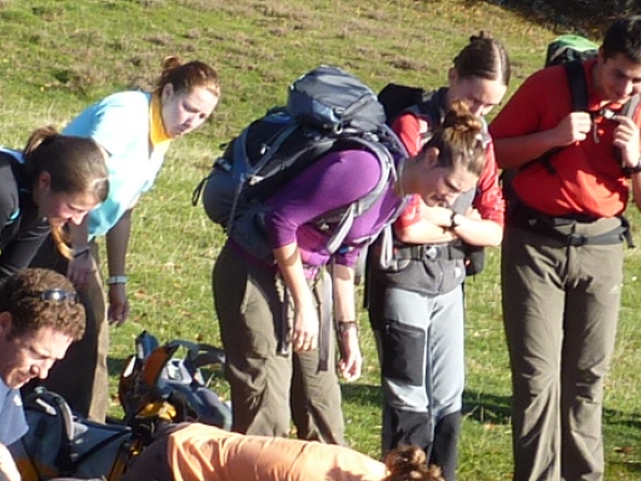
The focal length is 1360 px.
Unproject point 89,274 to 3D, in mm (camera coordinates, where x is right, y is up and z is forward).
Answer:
(-1034, -154, 6091)

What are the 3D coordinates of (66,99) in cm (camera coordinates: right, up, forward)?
(-377, 210, 2030)

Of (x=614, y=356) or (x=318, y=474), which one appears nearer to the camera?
(x=318, y=474)

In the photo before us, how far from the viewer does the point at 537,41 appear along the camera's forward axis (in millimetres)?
31415

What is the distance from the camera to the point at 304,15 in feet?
94.8

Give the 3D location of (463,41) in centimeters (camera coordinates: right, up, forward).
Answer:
(311, 431, 2979)

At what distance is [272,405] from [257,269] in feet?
1.71

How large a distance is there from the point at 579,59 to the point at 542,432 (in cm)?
166

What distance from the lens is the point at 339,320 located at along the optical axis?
217 inches

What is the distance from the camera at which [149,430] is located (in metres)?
5.71

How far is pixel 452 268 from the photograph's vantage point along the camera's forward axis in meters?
5.76

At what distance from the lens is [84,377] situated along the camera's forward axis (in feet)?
20.6

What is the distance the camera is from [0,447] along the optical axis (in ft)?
14.1

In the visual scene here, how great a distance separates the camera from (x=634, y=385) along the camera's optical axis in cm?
1007

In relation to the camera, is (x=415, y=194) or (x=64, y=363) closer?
(x=415, y=194)

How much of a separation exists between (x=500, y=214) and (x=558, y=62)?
833 millimetres

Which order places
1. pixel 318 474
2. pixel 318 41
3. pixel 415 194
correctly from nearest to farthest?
pixel 318 474 < pixel 415 194 < pixel 318 41

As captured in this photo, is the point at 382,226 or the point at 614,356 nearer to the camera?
the point at 382,226

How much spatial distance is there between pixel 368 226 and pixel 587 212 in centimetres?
121

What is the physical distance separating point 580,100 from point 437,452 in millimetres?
1623

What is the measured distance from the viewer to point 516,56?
28952mm

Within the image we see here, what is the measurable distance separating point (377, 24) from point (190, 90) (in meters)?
24.7

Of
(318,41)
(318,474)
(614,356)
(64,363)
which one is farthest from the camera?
(318,41)
